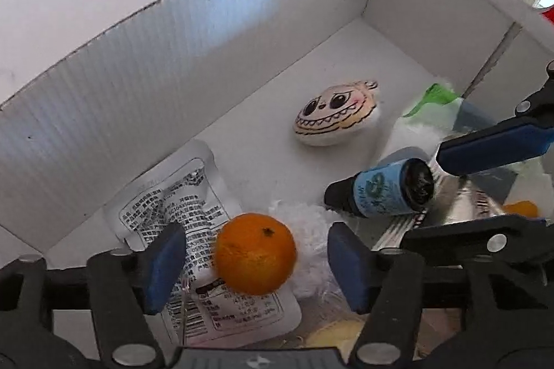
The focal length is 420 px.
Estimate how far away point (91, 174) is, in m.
0.19
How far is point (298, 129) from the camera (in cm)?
23.8
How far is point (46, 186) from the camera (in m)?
0.17
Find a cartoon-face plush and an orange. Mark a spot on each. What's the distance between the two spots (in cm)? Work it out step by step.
Cartoon-face plush: pixel (337, 115), depth ≈ 21.6 cm
Orange: pixel (256, 254), depth ≈ 16.4 cm
Offset in the image plane ≈ 7.2 cm
Depth offset = 21.6 - 16.4 = 5.2 cm
Total distance = √(offset in the image plane² + depth offset²) = √(7.2² + 5.2²) = 8.9 cm
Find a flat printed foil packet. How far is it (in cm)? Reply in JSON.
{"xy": [173, 202], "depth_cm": 20.5}
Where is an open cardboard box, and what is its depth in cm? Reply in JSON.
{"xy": [162, 74], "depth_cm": 18.5}
